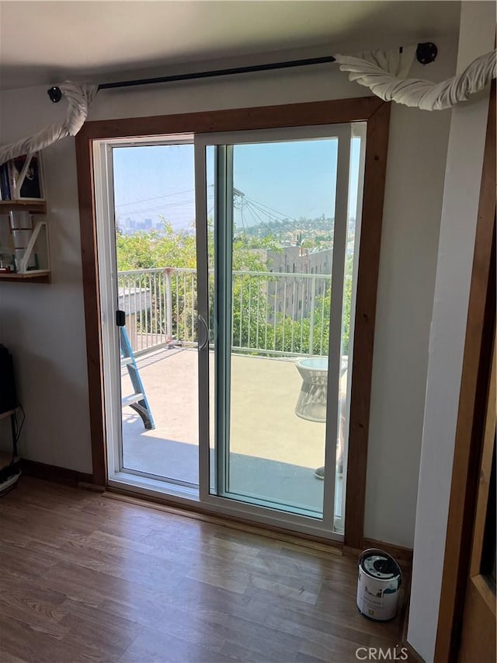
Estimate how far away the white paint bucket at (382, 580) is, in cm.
188.8
